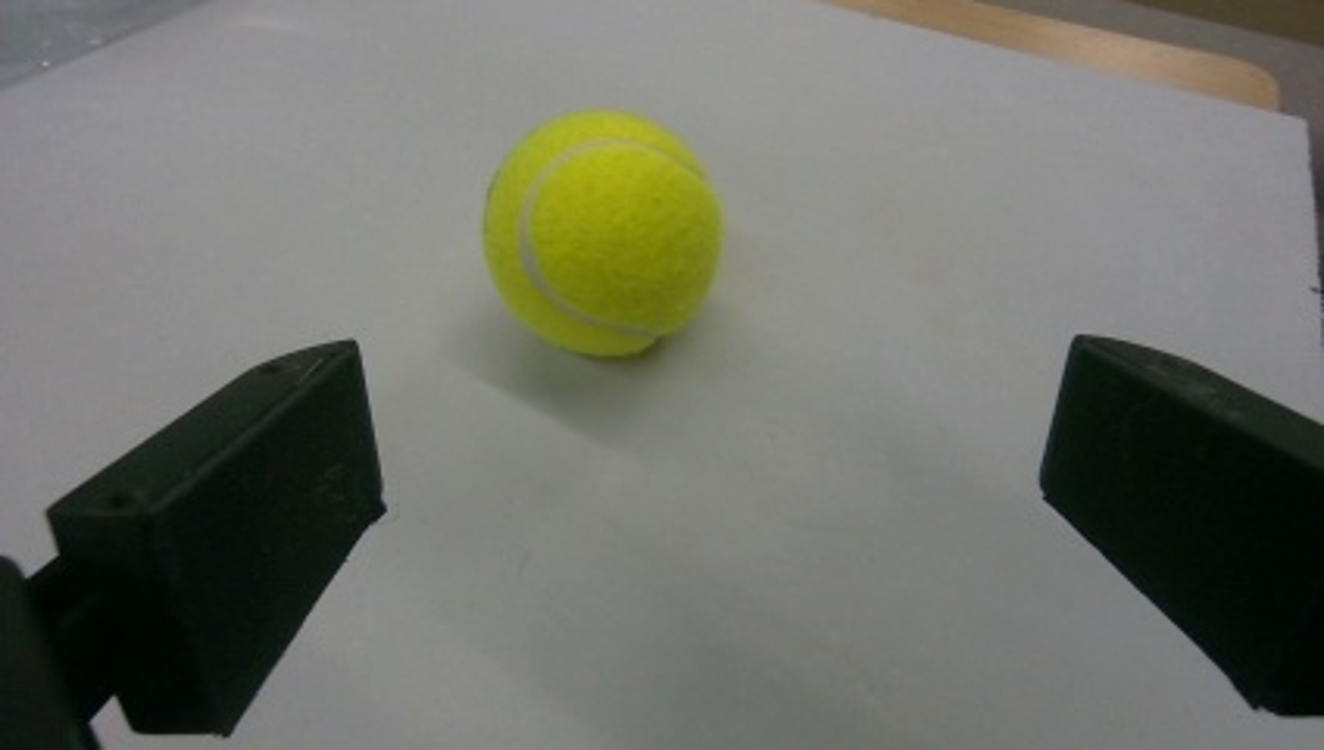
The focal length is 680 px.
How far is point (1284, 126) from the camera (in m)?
0.28
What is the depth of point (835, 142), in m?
0.28
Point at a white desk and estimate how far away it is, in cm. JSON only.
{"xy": [938, 201], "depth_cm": 25.0}
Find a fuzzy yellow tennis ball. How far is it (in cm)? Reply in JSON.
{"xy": [604, 232], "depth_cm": 15.8}
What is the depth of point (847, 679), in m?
0.14
